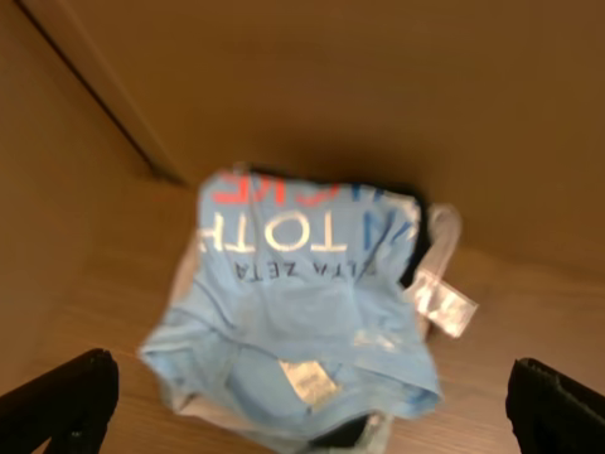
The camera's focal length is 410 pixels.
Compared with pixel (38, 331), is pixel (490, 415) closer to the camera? yes
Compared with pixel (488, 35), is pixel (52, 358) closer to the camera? no
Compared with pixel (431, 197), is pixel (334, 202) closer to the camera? yes
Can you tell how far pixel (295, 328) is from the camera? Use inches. 12.7 inches from the camera.
